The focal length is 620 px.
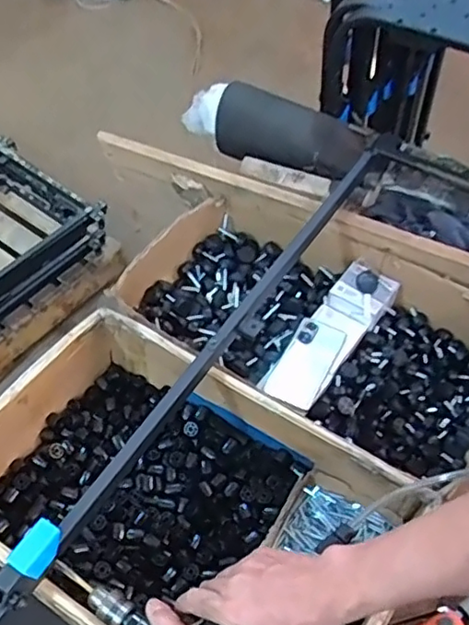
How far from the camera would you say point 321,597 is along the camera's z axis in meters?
0.52

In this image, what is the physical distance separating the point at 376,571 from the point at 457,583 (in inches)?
2.55

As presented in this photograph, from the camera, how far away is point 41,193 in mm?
2074

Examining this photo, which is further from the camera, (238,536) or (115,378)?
(115,378)

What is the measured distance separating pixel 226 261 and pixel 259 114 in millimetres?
297

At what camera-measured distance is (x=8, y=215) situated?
2.15 metres

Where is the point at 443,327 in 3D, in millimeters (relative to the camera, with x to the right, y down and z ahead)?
(330, 27, 1003)

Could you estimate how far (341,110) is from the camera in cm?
119.0

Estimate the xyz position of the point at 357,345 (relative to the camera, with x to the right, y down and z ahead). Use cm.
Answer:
(18.8, 5.4, 96.8)

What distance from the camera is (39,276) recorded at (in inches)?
74.45

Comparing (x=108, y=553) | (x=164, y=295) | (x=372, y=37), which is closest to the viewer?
(x=108, y=553)

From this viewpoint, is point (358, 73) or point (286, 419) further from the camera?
point (358, 73)

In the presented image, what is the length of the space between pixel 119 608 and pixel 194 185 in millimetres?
740

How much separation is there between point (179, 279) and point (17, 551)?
2.002ft

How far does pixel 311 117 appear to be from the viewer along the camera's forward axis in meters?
1.16

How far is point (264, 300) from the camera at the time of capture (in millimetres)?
1058

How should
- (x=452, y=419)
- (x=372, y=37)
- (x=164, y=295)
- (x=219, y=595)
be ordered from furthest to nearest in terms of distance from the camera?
(x=372, y=37)
(x=164, y=295)
(x=452, y=419)
(x=219, y=595)

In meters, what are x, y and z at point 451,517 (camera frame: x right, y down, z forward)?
(0.173, 0.165, 0.487)

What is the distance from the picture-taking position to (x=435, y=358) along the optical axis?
977mm

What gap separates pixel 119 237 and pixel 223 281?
1.38m

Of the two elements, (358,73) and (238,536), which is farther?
(358,73)

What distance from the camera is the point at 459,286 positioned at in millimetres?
954

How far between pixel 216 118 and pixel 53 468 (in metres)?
0.74
